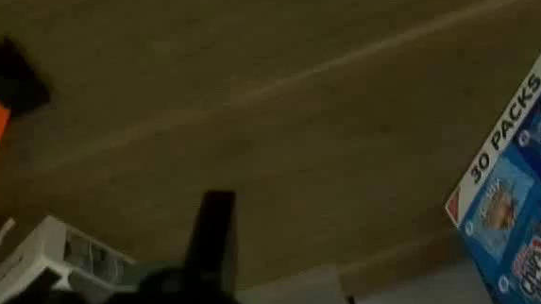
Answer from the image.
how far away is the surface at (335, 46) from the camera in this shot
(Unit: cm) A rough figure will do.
64

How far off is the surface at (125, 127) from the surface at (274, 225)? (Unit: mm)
206

